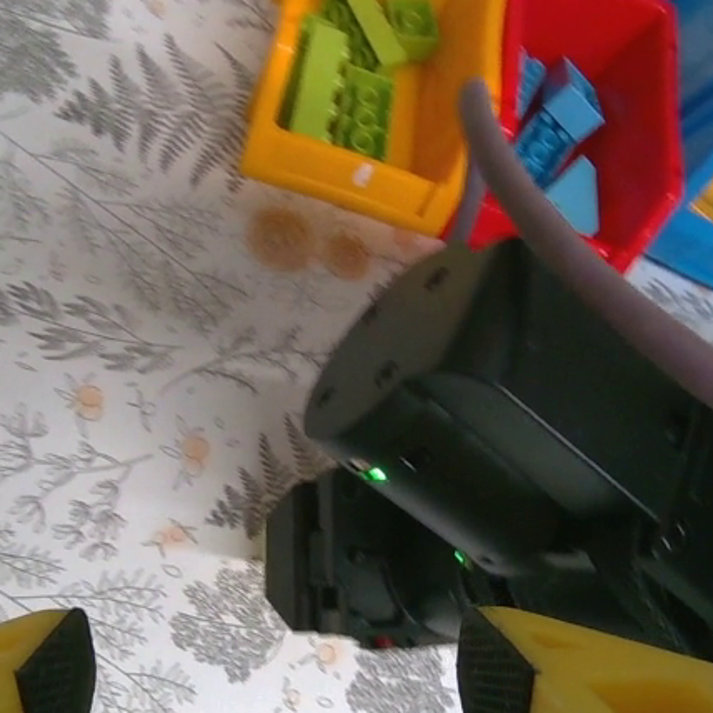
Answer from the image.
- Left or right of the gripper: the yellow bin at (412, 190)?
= right
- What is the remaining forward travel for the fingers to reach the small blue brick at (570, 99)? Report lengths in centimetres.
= 37.1
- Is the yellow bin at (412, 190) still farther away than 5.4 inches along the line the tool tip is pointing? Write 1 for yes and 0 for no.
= 1
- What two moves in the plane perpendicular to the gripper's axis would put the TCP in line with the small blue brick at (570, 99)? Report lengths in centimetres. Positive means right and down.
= [18.6, -6.6]
